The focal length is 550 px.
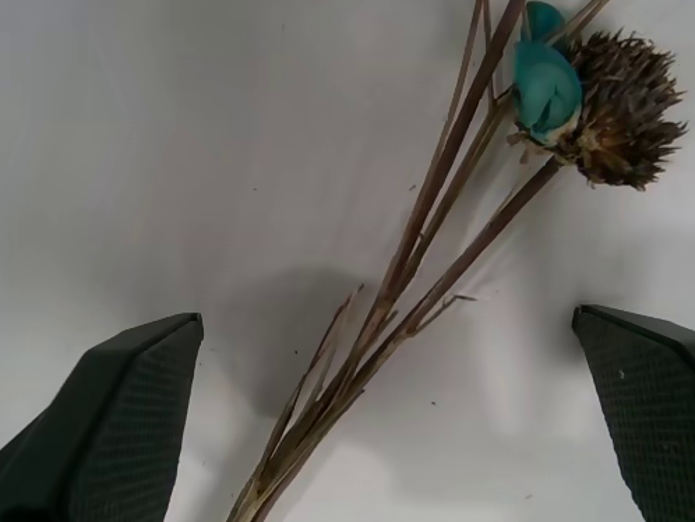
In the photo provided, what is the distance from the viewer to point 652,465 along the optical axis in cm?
8.0

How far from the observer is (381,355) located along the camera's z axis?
101mm

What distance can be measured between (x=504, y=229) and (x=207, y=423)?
0.231 feet

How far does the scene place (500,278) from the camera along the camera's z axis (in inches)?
4.20

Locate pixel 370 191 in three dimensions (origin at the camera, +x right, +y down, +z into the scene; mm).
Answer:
(4, -13, 106)

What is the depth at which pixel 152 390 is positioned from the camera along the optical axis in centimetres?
7.9

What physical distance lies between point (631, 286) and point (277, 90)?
7.8 centimetres

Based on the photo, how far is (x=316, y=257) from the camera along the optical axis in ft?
0.352

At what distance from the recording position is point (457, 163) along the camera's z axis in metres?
0.101

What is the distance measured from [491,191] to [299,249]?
38 mm

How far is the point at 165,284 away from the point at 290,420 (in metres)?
0.037

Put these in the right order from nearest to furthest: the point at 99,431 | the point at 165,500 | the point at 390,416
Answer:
1. the point at 99,431
2. the point at 165,500
3. the point at 390,416

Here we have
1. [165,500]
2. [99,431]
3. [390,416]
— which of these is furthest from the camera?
[390,416]

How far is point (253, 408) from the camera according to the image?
0.109 metres

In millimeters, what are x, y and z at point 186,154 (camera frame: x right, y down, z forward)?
(-31, -21, 106)

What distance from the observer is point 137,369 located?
0.243 ft

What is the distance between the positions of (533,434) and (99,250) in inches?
3.70

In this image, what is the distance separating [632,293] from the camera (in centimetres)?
10.6

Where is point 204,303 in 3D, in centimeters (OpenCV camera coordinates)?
(-2.8, 0.8, 10.7)

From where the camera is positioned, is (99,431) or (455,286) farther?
(455,286)

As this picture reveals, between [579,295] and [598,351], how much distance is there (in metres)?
0.015

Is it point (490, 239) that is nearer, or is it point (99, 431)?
point (99, 431)

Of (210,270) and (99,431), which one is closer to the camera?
(99,431)
